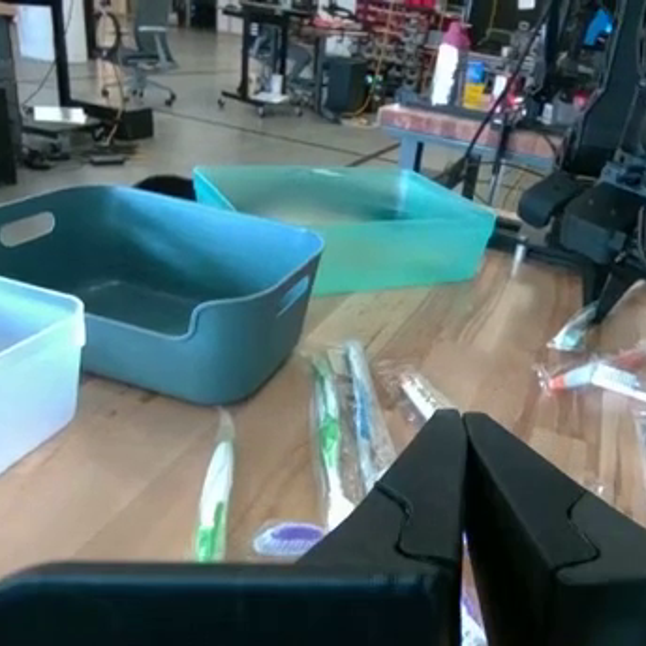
**What is the remaining forward travel for the fingers to reach the dark grey plastic bin at (186, 273)?**
0.370m

**Exercise: find the lateral displacement from the fingertips to the dark grey plastic bin at (186, 273).**
left: 0.180m

